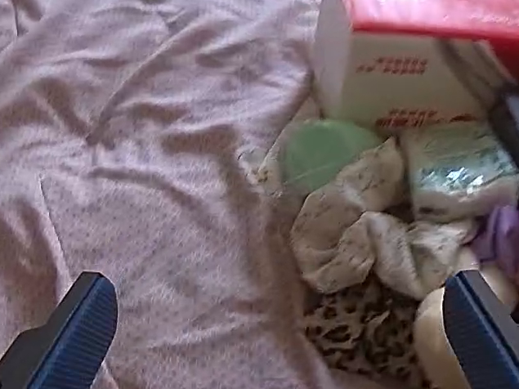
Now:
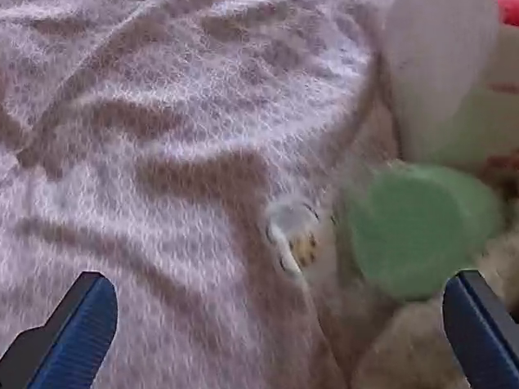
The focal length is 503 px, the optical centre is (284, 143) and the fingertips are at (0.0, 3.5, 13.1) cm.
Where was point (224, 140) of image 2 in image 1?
[212, 121]
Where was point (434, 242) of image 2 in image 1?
[330, 156]
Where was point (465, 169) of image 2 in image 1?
[357, 123]
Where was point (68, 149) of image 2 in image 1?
[117, 132]
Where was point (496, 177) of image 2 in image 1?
[383, 130]
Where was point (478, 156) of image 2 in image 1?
[370, 118]
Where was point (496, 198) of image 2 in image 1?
[374, 136]
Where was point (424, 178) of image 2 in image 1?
[326, 125]
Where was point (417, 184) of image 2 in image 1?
[321, 129]
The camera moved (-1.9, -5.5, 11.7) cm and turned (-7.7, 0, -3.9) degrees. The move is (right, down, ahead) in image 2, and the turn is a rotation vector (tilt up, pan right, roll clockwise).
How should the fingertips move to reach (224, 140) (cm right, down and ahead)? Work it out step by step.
Match in image 1: (212, 121)
Lens distortion: small
Without the rotation = (212, 121) rotated by (7.7, 0, 3.9) degrees = (215, 48)
Disparity in y = 48 − 140 = -92 px
Pixels from centre = 48 − 143 = -95 px
Depth = (focal length × move down − pixels from centre × move ahead) / disparity = (503 × (-5.5) − (-95) × 11.7) / (-92) = (-2766.5 − (-1111.5)) / (-92) = -1655 / (-92) = 18.0 cm
Right of the camera = (x − centre x) × depth / focal length = (224 − 284) × 18.0 / 503 = -2.1 cm
Down from the camera = (y − centre y) × depth / focal length = (140 − 143) × 18.0 / 503 = -0.1 cm
Offset = (right, down, depth) − fingertips = (-2.1, -0.1, 18.0) − (0.0, 3.5, 13.1) = (-2.1, -3.6, 4.9) cm
If I closed now, would that point be between the fingertips? no
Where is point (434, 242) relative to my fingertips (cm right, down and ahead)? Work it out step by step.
Match in image 1: (330, 156)
Lens distortion: small
Without the rotation = (330, 156) rotated by (7.7, 0, 3.9) degrees = (332, 91)
Disparity in y = 91 − 242 = -151 px
Pixels from centre = 91 − 143 = -52 px
Depth = (focal length × move down − pixels from centre × move ahead) / disparity = (503 × (-5.5) − (-52) × 11.7) / (-151) = (-2766.5 − (-608.4)) / (-151) = -2158.1 / (-151) = 14.3 cm
Right of the camera ≈ 4.5 cm
Down from the camera ≈ 2.9 cm
Offset = (right, down, depth) − fingertips = (4.5, 2.9, 14.3) − (0.0, 3.5, 13.1) = (4.5, -0.6, 1.2) cm
If I closed now, would that point be between the fingertips? maybe
